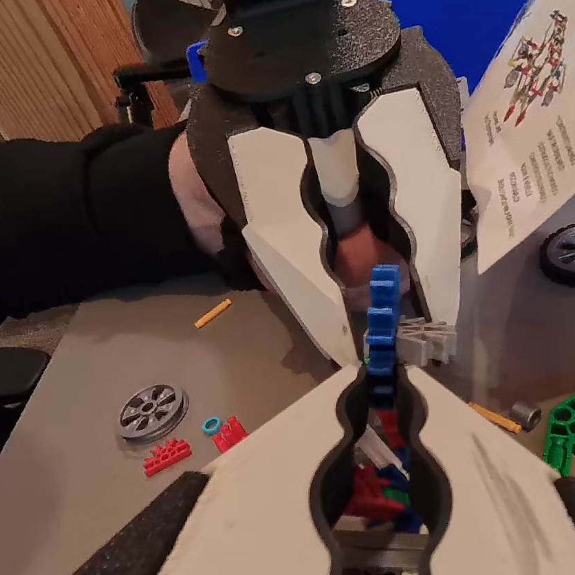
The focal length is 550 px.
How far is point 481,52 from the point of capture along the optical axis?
1.163ft

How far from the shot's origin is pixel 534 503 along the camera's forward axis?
3.09 inches

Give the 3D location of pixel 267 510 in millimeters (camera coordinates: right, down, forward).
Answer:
(-3, 36, 84)

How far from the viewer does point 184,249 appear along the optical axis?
37.2 cm

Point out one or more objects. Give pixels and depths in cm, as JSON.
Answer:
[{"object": "blue toothed connector", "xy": [383, 324], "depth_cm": 13.3}]

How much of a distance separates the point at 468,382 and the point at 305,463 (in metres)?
0.16

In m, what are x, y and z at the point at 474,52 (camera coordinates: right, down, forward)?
(0.115, -0.131, 0.355)

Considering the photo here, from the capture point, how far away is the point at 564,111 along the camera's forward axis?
158 millimetres

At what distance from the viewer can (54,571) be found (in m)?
0.24

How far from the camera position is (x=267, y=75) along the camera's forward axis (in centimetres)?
22.2

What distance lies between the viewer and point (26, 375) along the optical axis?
62.0 centimetres

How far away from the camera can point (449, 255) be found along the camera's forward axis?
167mm
